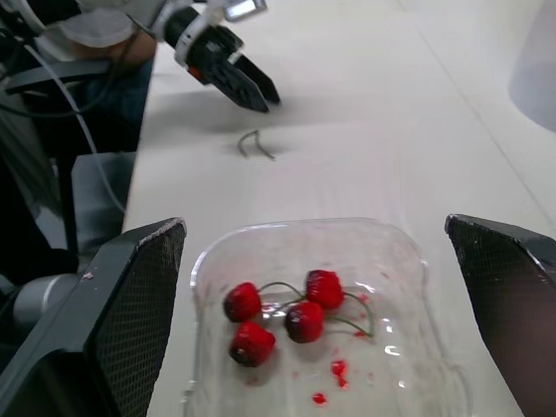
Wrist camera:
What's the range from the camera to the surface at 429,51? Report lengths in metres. In this image, the depth of the surface at 429,51 is roughly 0.530m.
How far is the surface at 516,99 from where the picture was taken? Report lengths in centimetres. The camera sees the surface at 516,99 at a depth of 45.1cm.
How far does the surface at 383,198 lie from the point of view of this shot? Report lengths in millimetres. The distance between the lens and the surface at 383,198 is 376mm.
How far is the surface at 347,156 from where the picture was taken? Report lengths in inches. The distance between the lens and the surface at 347,156 is 16.3in.
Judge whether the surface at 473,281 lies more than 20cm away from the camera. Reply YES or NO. NO
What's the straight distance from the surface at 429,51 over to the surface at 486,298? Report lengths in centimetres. Straight-line distance, the surface at 429,51 to the surface at 486,298: 53.1cm.
